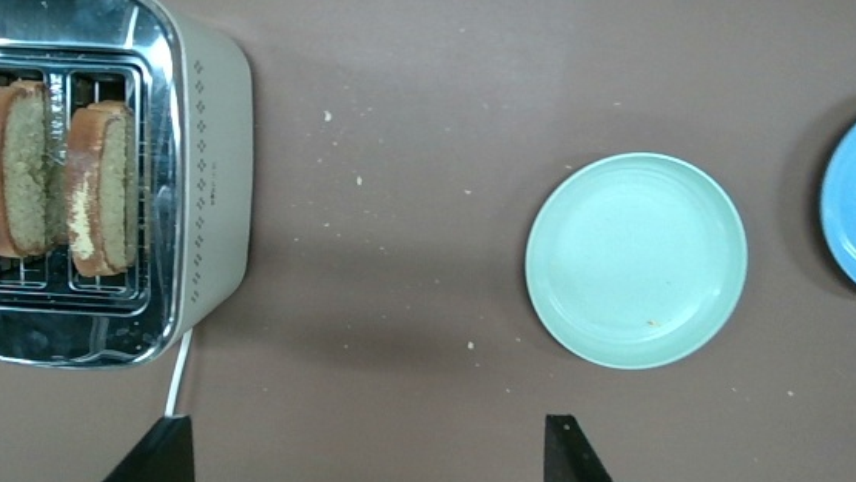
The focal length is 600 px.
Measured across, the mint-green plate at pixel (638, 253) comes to 19.7 centimetres.
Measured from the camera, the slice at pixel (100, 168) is 33.0 centimetres away.
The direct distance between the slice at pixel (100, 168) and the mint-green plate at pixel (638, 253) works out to 44.3 centimetres.
